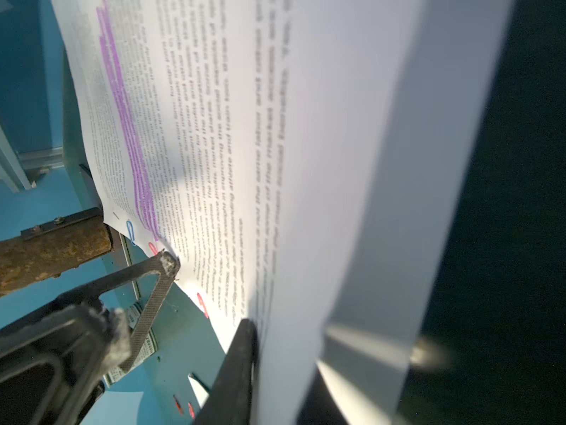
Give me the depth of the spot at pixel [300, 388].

It's about 8 cm away.

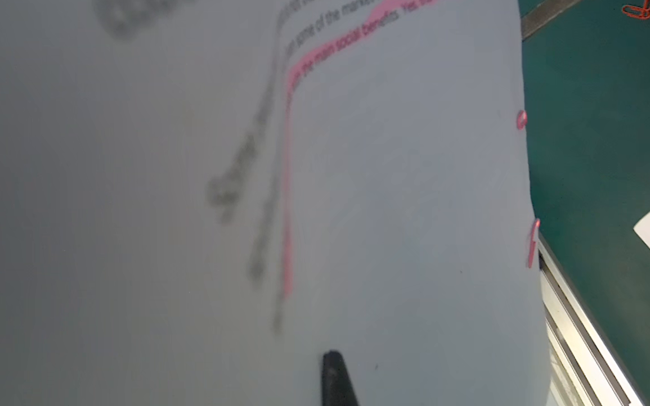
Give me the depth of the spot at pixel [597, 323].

It's about 39 cm away.

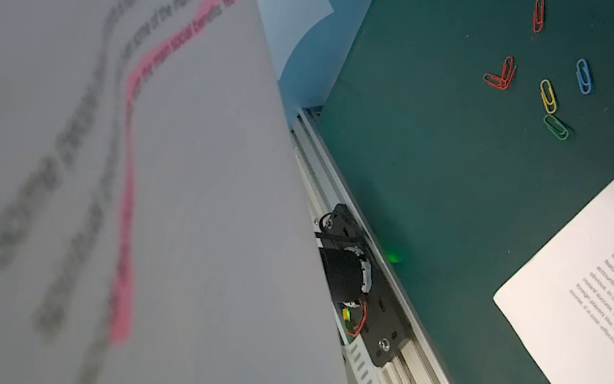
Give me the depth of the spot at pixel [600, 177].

It's about 40 cm away.

